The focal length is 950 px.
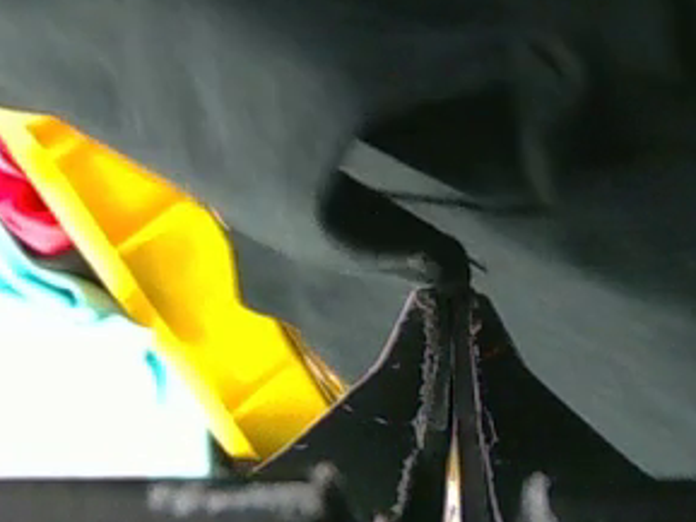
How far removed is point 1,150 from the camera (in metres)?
0.459

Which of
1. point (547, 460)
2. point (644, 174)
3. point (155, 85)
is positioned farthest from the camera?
point (155, 85)

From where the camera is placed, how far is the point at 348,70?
13.2 centimetres

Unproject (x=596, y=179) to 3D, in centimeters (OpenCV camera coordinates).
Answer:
(3.3, -1.1, 12.2)

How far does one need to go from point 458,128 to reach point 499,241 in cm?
1.9

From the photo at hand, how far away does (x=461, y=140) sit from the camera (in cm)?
13.2

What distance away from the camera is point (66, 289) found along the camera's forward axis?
477mm

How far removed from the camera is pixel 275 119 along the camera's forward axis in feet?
0.483

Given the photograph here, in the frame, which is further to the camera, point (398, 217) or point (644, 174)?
point (398, 217)

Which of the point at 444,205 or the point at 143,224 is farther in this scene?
the point at 143,224

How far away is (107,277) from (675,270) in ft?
1.255

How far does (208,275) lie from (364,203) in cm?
36.1

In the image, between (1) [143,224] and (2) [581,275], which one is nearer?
(2) [581,275]

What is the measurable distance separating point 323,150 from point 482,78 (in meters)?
0.027

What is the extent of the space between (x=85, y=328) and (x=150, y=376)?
0.054 m

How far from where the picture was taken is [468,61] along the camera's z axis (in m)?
0.123

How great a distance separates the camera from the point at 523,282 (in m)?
0.146

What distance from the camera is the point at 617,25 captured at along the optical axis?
0.108 meters

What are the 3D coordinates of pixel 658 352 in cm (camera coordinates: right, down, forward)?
(4.6, 1.4, 13.7)

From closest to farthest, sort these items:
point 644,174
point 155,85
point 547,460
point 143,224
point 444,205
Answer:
1. point 547,460
2. point 644,174
3. point 444,205
4. point 155,85
5. point 143,224

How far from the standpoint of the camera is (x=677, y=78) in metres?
0.107

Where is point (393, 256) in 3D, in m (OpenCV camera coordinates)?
(0.007, -0.001, 0.145)
